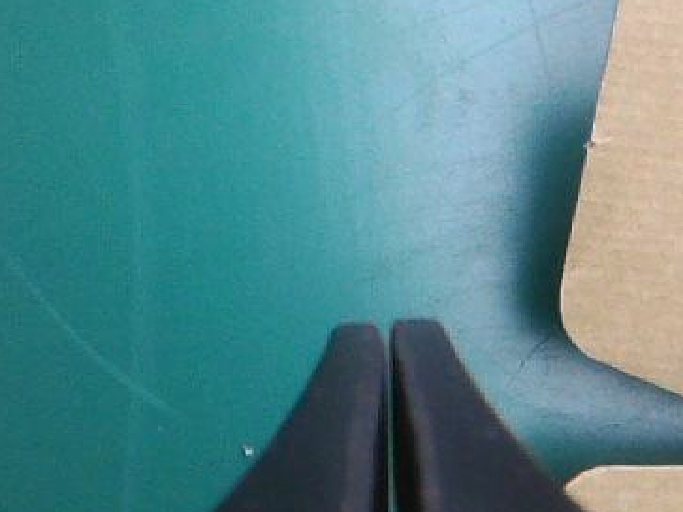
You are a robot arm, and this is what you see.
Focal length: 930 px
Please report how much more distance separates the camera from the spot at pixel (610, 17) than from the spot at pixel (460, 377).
22.1 cm
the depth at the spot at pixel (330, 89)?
32.8 cm
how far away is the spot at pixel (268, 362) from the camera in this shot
32.7 cm
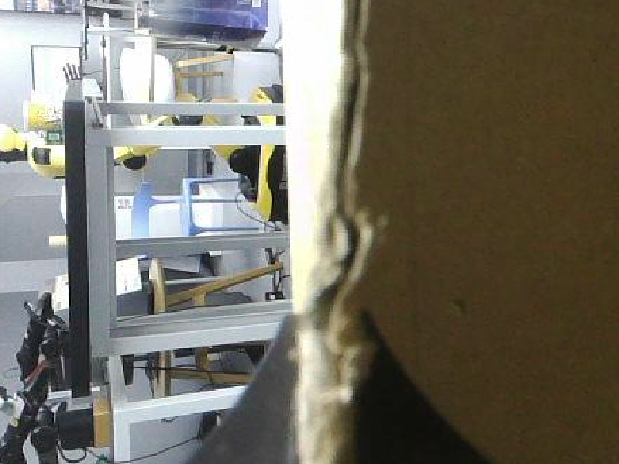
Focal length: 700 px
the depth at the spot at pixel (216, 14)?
206.0 cm
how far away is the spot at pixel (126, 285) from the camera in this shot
351.4 cm
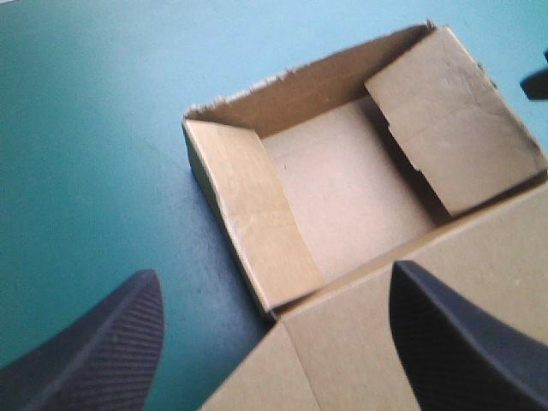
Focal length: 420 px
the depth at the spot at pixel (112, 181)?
43.3 cm
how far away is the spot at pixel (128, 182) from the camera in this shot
43.4 cm
